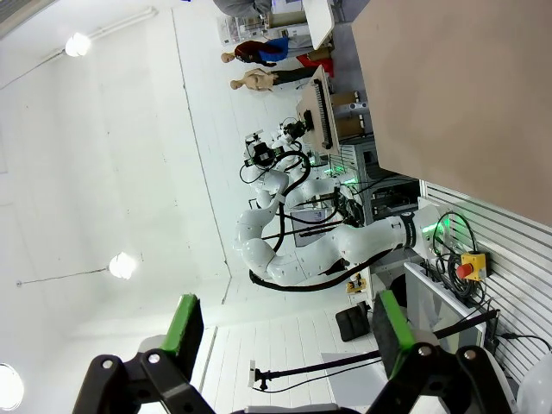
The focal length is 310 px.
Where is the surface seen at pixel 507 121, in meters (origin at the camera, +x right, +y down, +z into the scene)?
(0.408, -0.161, 0.431)

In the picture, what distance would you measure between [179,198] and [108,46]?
3.02 m

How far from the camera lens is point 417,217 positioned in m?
1.02

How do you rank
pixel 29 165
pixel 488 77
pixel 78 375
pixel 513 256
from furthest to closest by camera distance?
1. pixel 29 165
2. pixel 78 375
3. pixel 513 256
4. pixel 488 77

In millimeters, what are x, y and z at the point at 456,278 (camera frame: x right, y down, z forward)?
(616, 227, 938)

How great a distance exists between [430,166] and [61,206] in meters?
5.88

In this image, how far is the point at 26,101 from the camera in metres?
4.03

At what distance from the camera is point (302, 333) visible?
365.1 cm

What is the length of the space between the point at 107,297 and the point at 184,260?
6.178ft

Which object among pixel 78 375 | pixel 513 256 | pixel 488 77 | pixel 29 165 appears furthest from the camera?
pixel 29 165

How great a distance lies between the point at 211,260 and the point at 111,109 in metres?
3.16

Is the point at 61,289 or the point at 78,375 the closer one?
the point at 78,375

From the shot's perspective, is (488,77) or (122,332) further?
(122,332)

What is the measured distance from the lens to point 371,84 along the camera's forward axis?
1063mm

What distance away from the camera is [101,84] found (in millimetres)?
4440

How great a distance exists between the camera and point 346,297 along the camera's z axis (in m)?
4.17

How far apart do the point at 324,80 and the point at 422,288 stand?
1370 mm

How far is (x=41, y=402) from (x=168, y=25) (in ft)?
19.48

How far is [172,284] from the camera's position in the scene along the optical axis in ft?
17.93

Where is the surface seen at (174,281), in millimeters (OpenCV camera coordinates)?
(-1895, 1275, 5450)

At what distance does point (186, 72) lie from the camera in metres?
4.56

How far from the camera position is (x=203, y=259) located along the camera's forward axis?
537.6 cm
